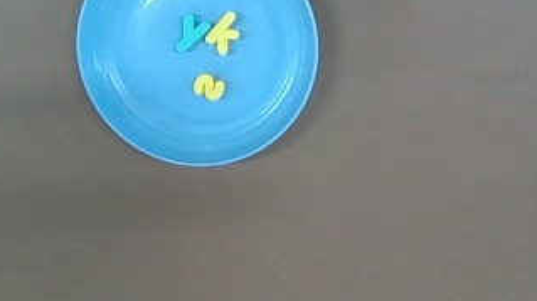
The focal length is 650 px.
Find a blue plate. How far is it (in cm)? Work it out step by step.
Location: (143, 59)
Endpoints: (78, 46), (317, 46)
Apparent size = 317 - 78 = 239 px
Physical size ~ 19.5 cm
Depth = focal length * physical size / apparent size = 650 * 19.5 / 239 = 53.0 cm
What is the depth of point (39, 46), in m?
0.56
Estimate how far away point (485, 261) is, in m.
0.58
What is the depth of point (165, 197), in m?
0.58
